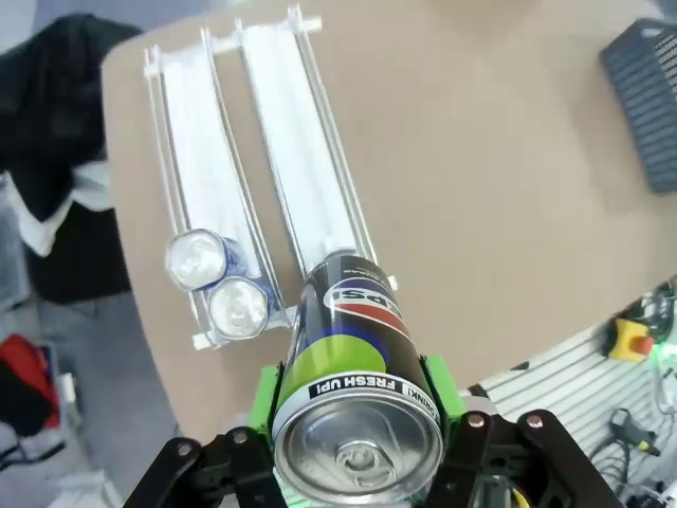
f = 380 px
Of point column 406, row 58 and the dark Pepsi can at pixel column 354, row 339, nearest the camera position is the dark Pepsi can at pixel column 354, row 339.
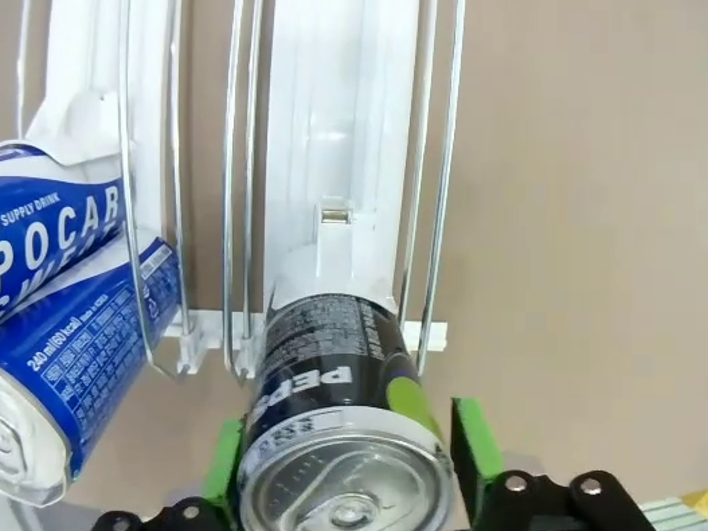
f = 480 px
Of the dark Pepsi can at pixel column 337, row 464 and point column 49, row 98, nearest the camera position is the dark Pepsi can at pixel column 337, row 464.
